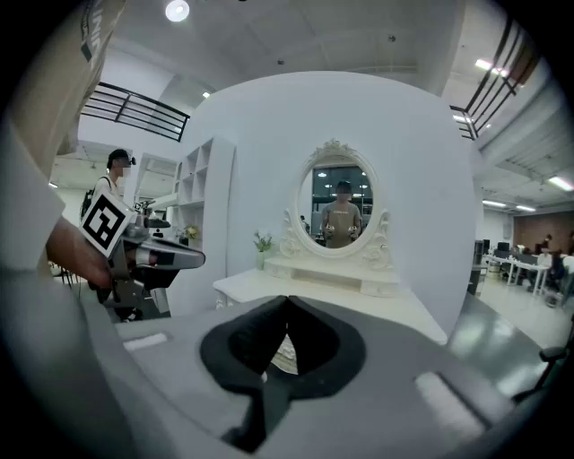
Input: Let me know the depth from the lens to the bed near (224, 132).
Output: not in view
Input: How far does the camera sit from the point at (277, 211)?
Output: ~994 mm
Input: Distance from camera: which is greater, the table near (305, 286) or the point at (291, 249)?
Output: the point at (291, 249)
